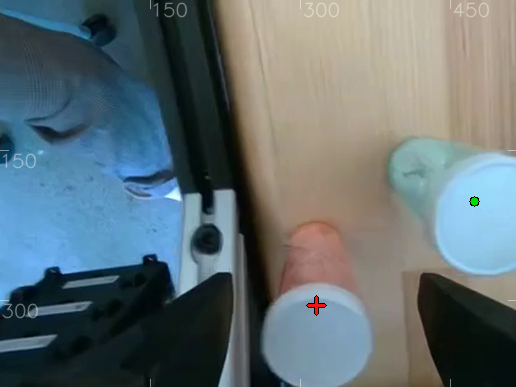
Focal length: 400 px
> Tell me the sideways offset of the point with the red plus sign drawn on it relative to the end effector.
0.5 centimeters to the left
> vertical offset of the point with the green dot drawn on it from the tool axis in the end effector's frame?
3.0 centimeters up
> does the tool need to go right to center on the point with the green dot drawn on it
yep
